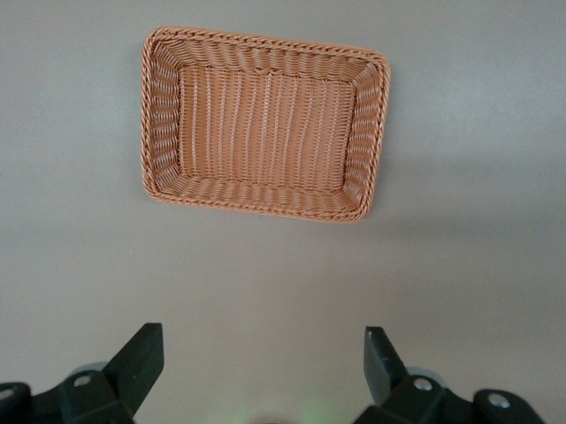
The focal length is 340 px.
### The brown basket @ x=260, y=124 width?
24.3 cm

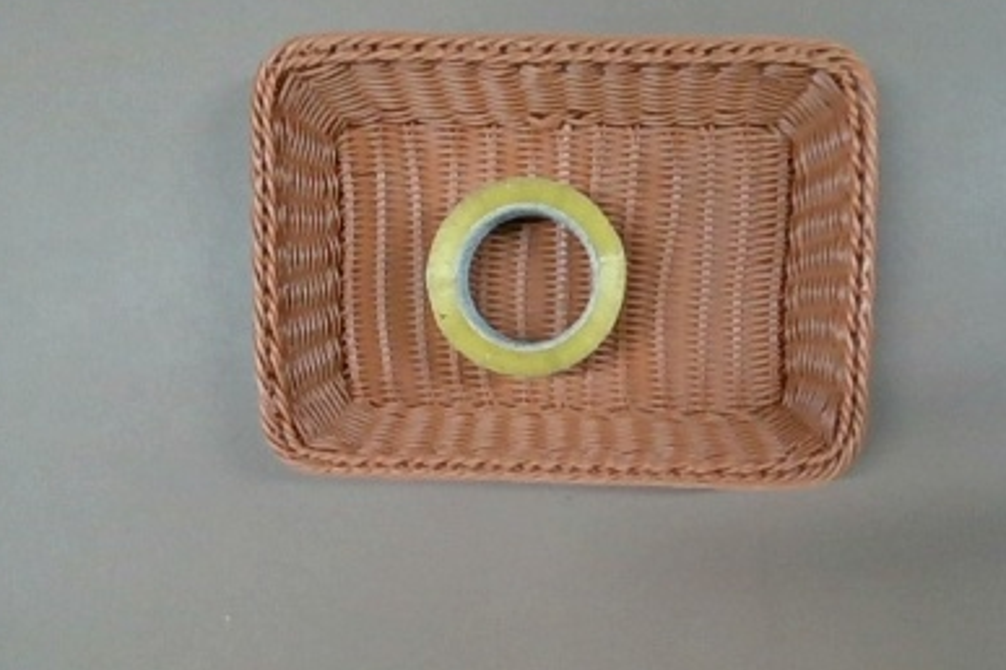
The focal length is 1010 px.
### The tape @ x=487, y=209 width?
11.4 cm

